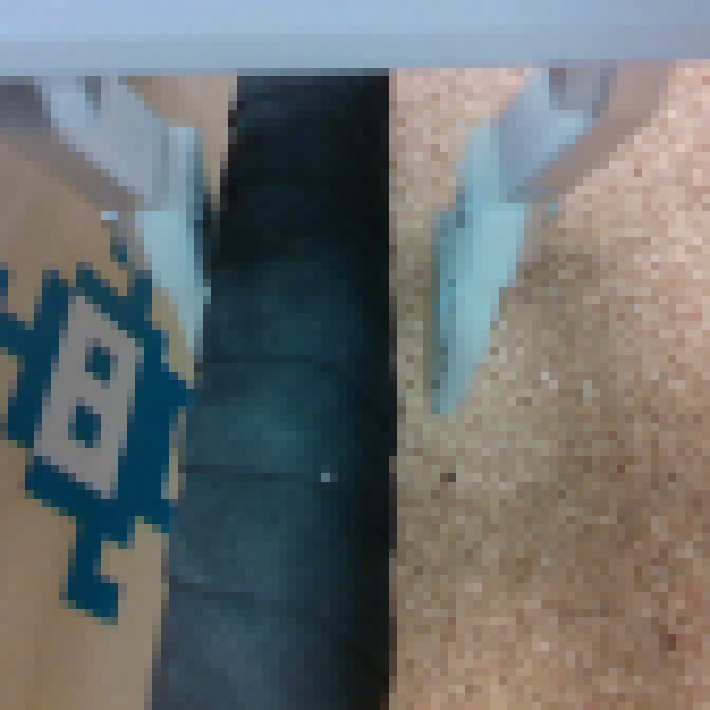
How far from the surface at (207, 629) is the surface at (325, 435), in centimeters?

Around 3.0 centimeters.

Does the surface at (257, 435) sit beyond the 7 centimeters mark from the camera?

yes

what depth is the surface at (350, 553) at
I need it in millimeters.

120 millimeters from the camera.

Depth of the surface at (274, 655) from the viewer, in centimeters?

Looks like 11.2 centimeters.

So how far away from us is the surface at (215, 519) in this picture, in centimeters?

Roughly 12.1 centimeters from the viewpoint.

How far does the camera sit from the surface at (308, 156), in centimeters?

It's 14.5 centimeters away.

